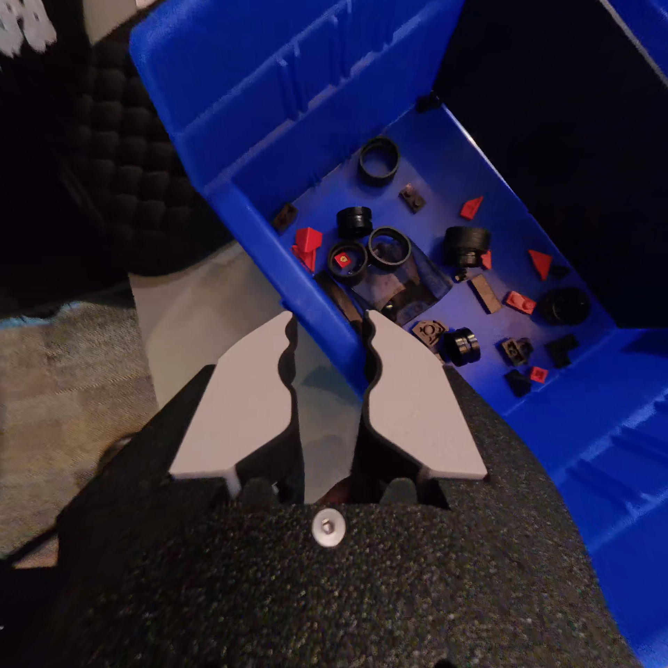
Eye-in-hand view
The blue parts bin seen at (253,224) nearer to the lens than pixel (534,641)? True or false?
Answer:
false
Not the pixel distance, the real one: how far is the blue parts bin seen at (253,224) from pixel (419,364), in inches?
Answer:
~3.6 inches
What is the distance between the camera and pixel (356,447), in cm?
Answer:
~17.3 centimetres
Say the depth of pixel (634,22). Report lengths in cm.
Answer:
~14.4 centimetres
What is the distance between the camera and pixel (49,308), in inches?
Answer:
~9.0 inches
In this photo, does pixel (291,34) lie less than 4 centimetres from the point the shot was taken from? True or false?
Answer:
false
